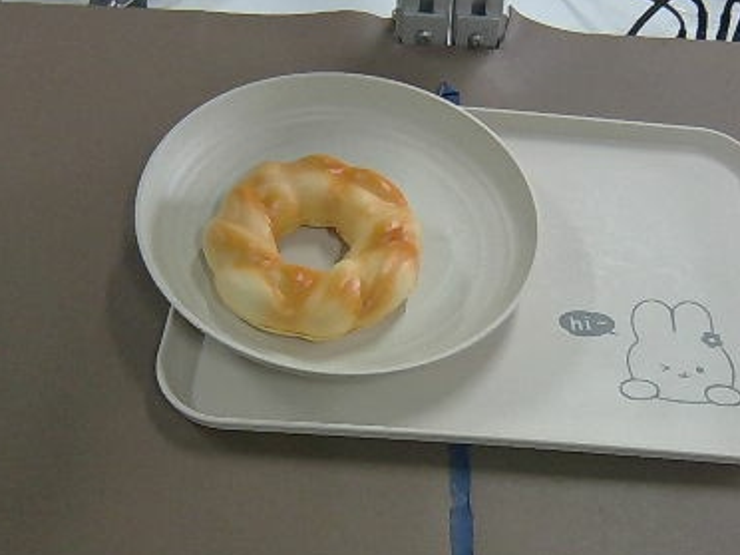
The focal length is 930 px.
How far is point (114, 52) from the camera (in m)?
0.562
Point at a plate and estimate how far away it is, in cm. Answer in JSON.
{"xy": [466, 189], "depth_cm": 50.3}
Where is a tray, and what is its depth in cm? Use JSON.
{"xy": [651, 341], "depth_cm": 46.6}
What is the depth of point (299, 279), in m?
0.424
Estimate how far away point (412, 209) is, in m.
0.495
